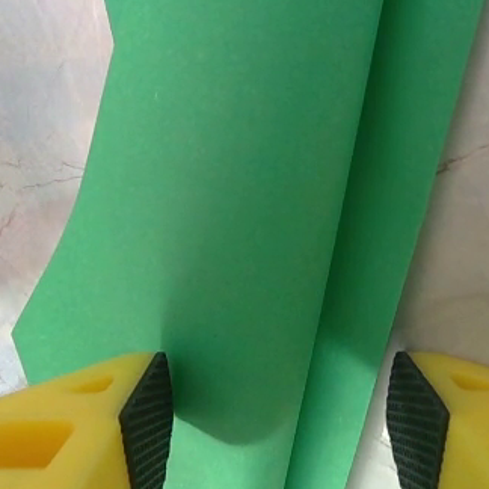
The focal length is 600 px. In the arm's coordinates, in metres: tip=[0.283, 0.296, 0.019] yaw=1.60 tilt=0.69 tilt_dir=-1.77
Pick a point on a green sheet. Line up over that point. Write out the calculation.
Green sheet: pixel (195, 252)
Going straight down, the gripper lands at: (283, 381)
Gap right in the picture ≈ -0.007 m
Gap up in the picture ≈ 0.024 m
Picture right, in the arm's axes = (cos(yaw), sin(yaw)) = (cos(1.60), sin(1.60)) = (-0.029, 1.000)
Picture up, in the arm's axes = (-sin(yaw), cos(yaw)) = (-1.000, -0.029)
Move = gap right × picture right + gap up × picture up = -0.007 × (-0.029, 1.000) + 0.024 × (-1.000, -0.029) = (-0.024, -0.008) m
Goal = tip + move = (0.283, 0.296) + (-0.024, -0.008) = (0.259, 0.288) m
Distance to move = √((-0.024)² + (-0.008)²) = 0.025 m
Lined up already (within 0.02 m)? 0.025 ≥ 0.02, so no
